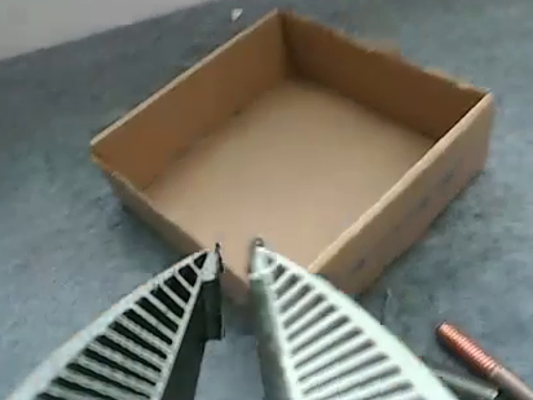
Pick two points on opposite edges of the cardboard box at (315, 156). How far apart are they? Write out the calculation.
Physical size ≈ 15.8 cm
Edges: (206, 57), (411, 243)
Apparent size = sqrt((411 - 206)^2 + (243 - 57)^2) = 277 px
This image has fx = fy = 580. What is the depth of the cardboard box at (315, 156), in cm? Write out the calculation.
Depth = focal length * physical size / apparent size = 580 * 15.8 / 277 = 33.1 cm
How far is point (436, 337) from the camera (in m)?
0.27
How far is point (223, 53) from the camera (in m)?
0.35
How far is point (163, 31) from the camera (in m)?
0.48
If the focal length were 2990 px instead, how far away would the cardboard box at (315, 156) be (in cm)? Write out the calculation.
Depth = focal length * physical size / apparent size = 2990 * 15.8 / 277 = 170.5 cm
